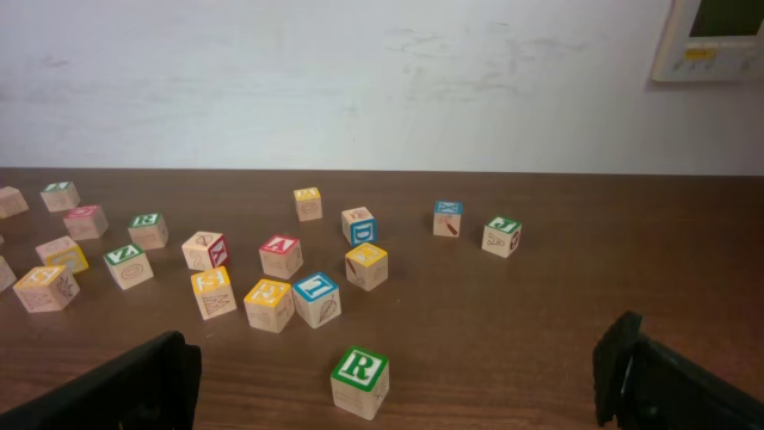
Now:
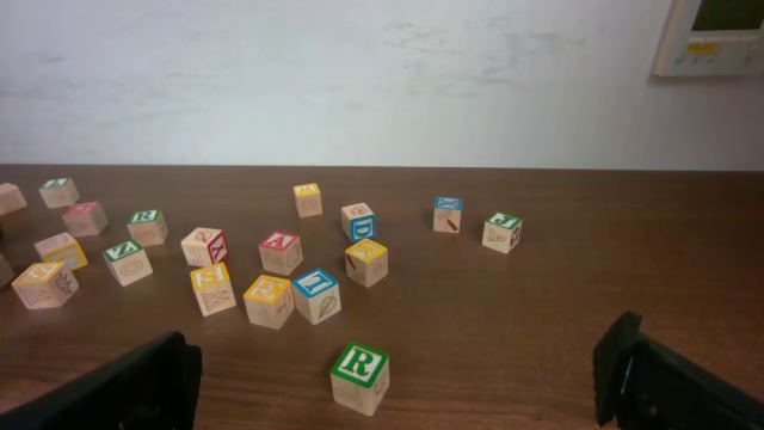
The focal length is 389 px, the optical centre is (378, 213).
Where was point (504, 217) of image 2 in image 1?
[503, 222]
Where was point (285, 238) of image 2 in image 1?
[286, 242]
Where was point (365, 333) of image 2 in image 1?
[365, 337]
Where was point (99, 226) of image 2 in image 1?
[100, 230]
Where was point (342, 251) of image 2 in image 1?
[342, 255]
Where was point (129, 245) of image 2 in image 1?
[130, 249]
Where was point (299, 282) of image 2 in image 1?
[299, 286]
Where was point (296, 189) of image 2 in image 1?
[297, 193]
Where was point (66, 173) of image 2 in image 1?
[67, 177]
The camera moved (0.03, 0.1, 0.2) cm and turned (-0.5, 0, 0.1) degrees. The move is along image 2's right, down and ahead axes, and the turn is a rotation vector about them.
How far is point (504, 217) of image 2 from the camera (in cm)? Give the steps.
In image 1: (503, 222)
Lens distortion: small
Without the rotation = (503, 222) rotated by (0.5, 0, -0.1) degrees = (503, 218)
Shift in x = 503 - 504 = -1 px, too small to triangulate
Depth by eye ≈ 42.4 cm
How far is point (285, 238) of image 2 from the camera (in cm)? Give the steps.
In image 1: (286, 242)
Lens distortion: small
Without the rotation = (286, 242) rotated by (0.5, 0, -0.1) degrees = (286, 239)
Shift in x = 286 - 285 = 1 px, too small to triangulate
Depth by eye ≈ 40.0 cm
